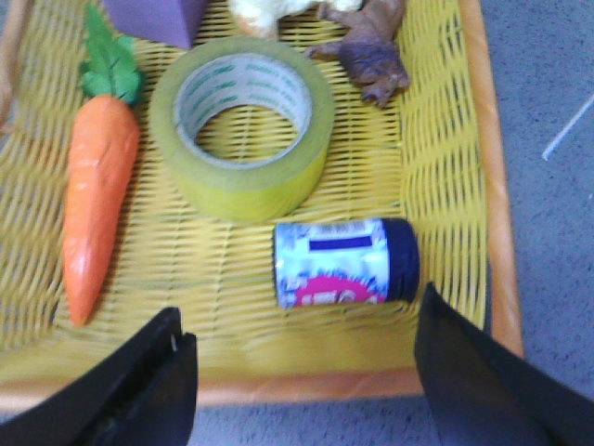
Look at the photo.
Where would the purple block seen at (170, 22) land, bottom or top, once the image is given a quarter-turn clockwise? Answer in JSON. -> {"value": "top"}
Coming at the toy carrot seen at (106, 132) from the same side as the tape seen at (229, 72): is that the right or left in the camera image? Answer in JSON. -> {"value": "right"}
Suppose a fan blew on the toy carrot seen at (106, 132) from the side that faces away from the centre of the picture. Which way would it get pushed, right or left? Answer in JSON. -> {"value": "right"}
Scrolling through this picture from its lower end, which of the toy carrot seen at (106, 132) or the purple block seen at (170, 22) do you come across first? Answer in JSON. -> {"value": "the toy carrot"}
